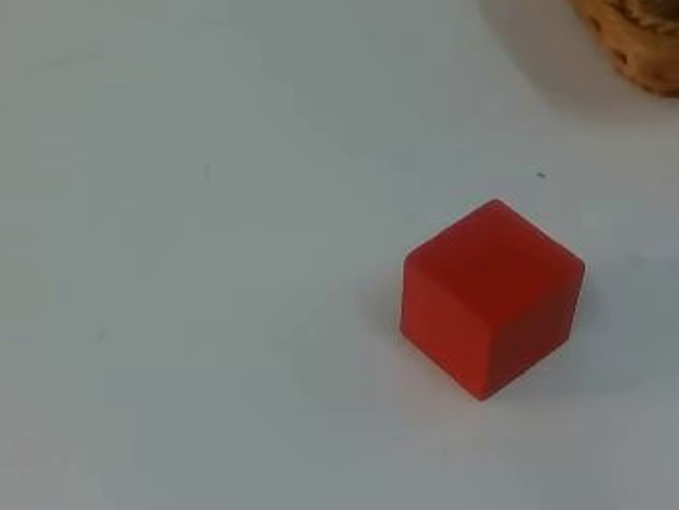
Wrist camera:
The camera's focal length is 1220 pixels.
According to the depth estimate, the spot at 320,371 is 49.2 cm from the camera.
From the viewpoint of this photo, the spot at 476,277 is 46.4 cm away.
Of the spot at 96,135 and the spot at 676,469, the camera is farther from the spot at 96,135.
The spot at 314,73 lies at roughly 61.8 cm from the camera.
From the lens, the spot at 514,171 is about 57.0 cm away.
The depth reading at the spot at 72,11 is 65.3 cm.
